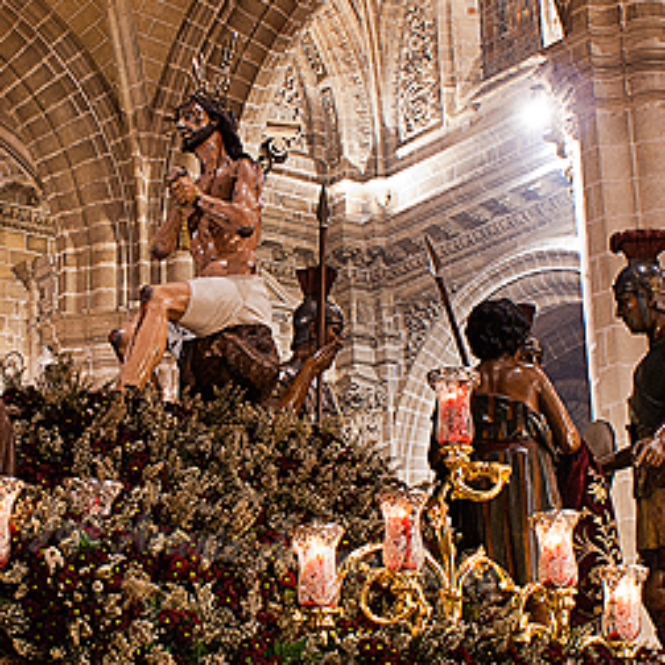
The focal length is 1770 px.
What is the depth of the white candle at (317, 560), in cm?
452.3
